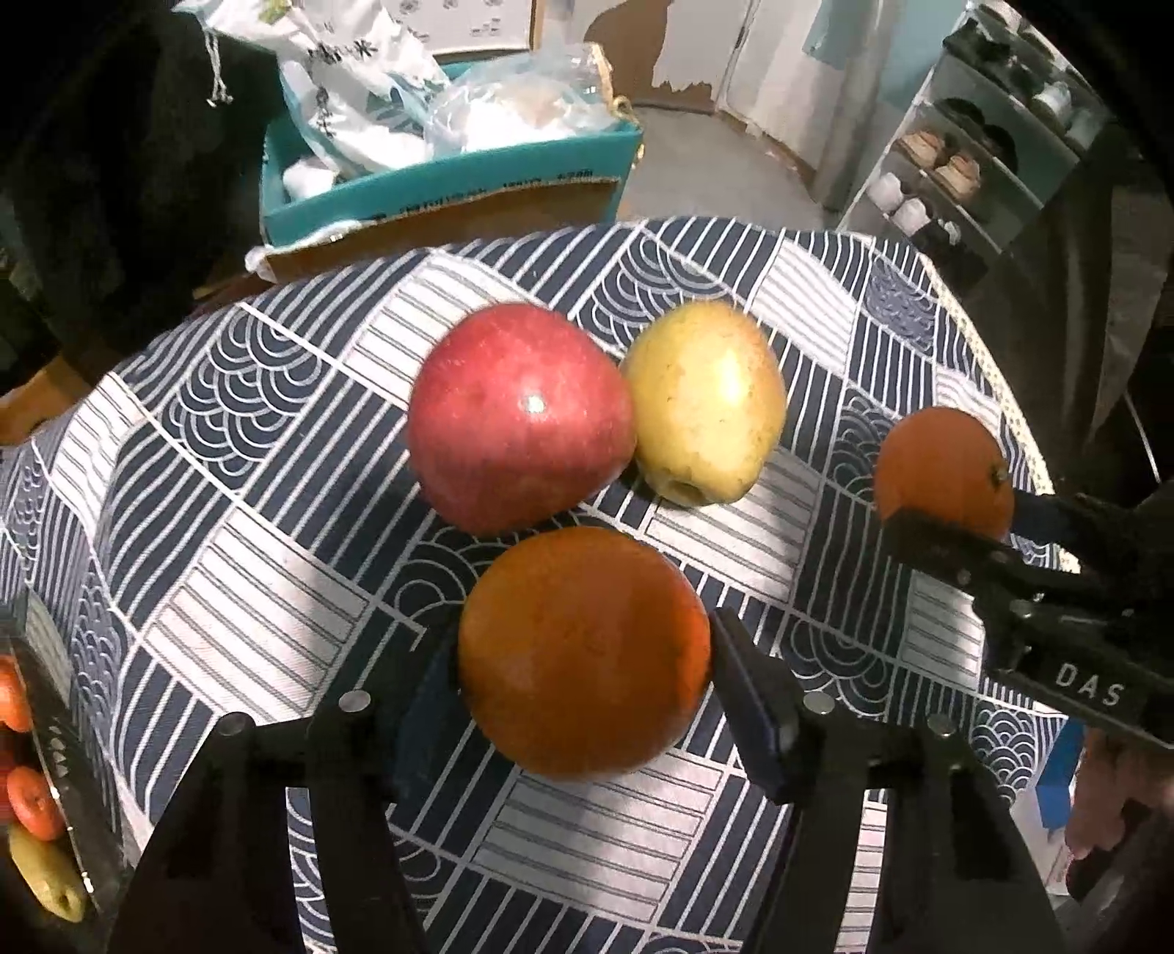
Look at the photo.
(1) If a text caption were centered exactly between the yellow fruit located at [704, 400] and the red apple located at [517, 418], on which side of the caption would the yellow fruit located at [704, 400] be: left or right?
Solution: Right.
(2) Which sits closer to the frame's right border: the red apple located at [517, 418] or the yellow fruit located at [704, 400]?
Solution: The yellow fruit.
